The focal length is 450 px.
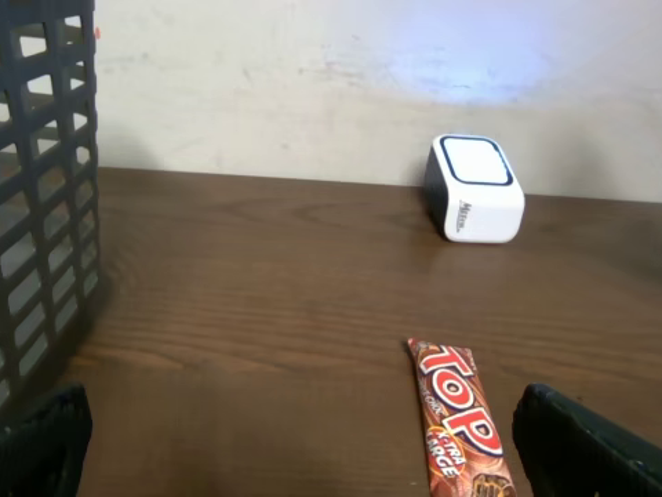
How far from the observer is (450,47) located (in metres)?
0.550

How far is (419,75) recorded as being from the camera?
56.3 centimetres

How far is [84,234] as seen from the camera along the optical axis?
0.936 feet

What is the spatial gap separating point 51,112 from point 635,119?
680 mm

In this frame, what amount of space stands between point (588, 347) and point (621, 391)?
46 millimetres

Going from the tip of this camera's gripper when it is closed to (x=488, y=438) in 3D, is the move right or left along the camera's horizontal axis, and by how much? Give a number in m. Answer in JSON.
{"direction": "right", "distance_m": 0.102}

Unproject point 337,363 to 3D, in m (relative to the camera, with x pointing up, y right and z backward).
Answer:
(-0.086, 0.004, -0.335)

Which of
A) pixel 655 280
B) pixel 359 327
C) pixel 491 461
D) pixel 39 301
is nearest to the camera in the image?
pixel 39 301

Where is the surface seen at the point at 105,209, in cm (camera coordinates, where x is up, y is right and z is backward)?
(4.5, -25.6, -49.1)

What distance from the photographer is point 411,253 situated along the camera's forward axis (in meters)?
0.484

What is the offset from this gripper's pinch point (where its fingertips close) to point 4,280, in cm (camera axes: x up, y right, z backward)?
(1.9, -14.6, -10.5)

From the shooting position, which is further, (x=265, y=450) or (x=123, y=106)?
(x=123, y=106)

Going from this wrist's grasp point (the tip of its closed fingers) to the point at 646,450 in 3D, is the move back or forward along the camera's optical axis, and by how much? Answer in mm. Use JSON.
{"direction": "back", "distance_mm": 25}

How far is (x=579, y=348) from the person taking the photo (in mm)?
384

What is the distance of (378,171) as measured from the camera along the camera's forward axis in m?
0.627

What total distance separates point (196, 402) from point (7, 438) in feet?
0.772

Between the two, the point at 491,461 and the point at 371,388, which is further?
the point at 371,388

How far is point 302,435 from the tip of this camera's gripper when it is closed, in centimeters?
20.3

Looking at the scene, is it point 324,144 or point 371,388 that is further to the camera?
point 324,144

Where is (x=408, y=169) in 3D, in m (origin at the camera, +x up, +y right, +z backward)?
(0.109, 0.106, -0.628)

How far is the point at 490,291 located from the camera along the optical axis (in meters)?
0.440

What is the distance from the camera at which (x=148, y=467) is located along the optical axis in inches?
9.73

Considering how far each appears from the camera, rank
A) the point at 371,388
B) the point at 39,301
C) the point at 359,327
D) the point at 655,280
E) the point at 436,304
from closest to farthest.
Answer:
1. the point at 39,301
2. the point at 371,388
3. the point at 359,327
4. the point at 436,304
5. the point at 655,280

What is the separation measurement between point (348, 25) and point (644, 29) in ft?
1.166

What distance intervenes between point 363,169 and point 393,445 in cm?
41.2

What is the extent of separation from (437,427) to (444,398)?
22mm

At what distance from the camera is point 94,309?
0.351 m
